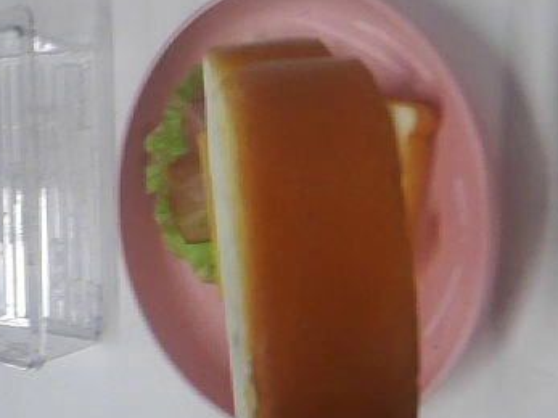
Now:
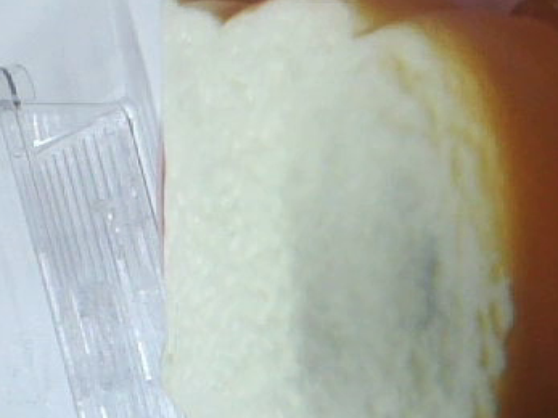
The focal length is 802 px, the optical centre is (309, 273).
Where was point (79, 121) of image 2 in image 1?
[49, 49]
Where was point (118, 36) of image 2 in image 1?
[97, 3]
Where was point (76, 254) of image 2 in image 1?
[9, 139]
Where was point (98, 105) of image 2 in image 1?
[67, 43]
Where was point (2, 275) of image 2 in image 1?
out of view
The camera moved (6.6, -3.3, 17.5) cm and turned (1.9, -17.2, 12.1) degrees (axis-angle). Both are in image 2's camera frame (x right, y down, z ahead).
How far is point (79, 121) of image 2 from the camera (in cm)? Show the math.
Same point in image 1: (49, 49)
Lens distortion: small
Without the rotation = (49, 49) rotated by (-1.9, 17.2, -12.1) degrees = (262, 120)
Shift in x = 262 − 79 = 183 px
Pixels from centre = 262 − 309 = -47 px
Depth = (focal length × move right − pixels from centre × move ahead) / shift = (802 × 6.6 − (-47) × 17.5) / 183 = (5293.2 − (-822.5)) / 183 = 6115.7 / 183 = 33.4 cm
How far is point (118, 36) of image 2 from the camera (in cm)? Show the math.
Same point in image 1: (97, 3)
Lens distortion: small
Without the rotation = (97, 3) rotated by (-1.9, 17.2, -12.1) degrees = (296, 66)
Shift in x = 296 − 118 = 178 px
Pixels from centre = 296 − 309 = -13 px
Depth = (focal length × move right − pixels from centre × move ahead) / shift = (802 × 6.6 − (-13) × 17.5) / 178 = (5293.2 − (-227.5)) / 178 = 5520.7 / 178 = 31.0 cm
